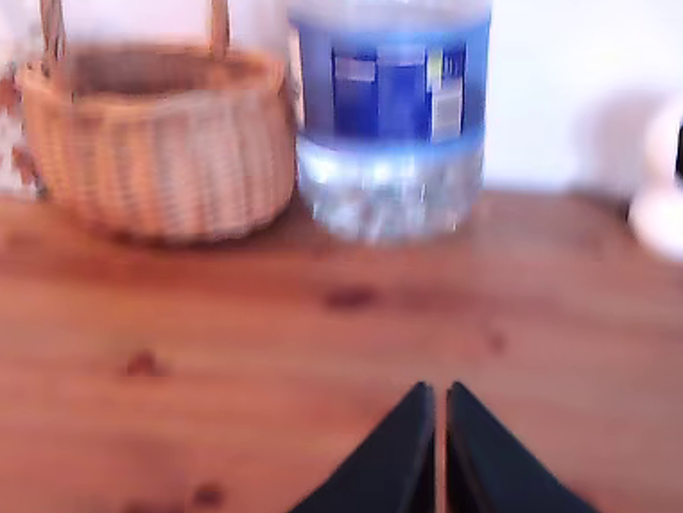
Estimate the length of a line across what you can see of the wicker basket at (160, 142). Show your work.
Actual size ≈ 16.7 cm
Edge pixels: (21, 76), (228, 47)
Size in pixels = √((228 - 21)² + (76 - 47)²) = 209 px
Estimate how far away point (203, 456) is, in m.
0.426
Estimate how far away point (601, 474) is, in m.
0.417
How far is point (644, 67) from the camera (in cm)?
67.9
